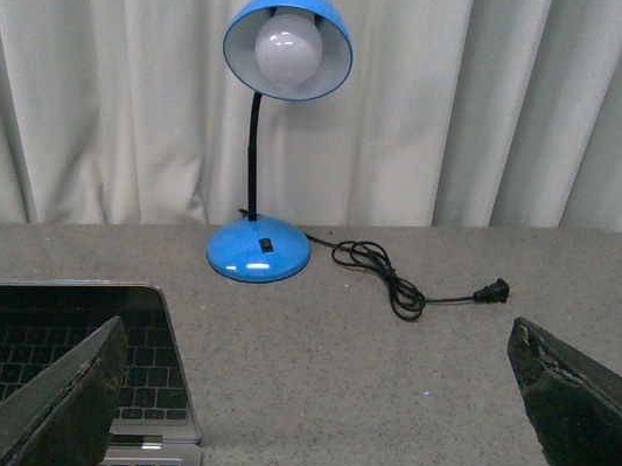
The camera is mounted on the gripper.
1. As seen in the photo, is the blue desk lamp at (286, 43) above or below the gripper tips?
The blue desk lamp at (286, 43) appears above the gripper tips in the photo.
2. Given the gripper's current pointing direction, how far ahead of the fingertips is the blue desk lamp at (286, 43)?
I'd say 13.1 in.
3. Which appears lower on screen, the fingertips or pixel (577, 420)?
In the picture, pixel (577, 420) appears lower than the fingertips.
